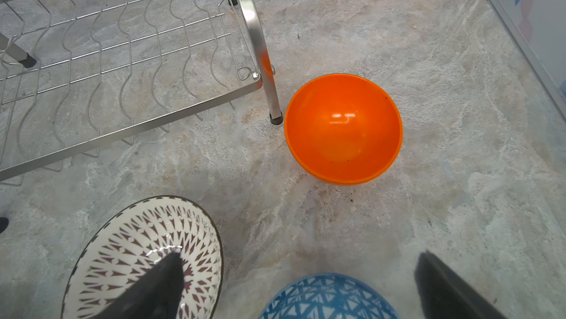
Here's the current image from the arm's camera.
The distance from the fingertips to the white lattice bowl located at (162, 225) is 19 centimetres.
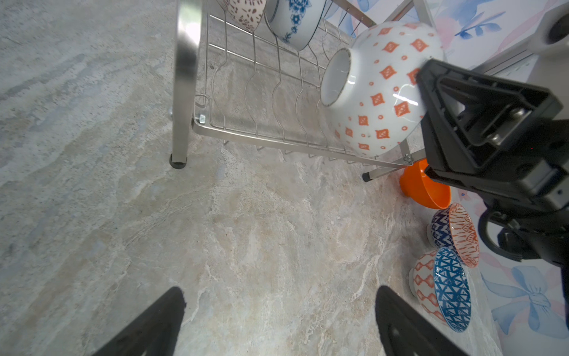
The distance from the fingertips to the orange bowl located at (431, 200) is 38 centimetres.
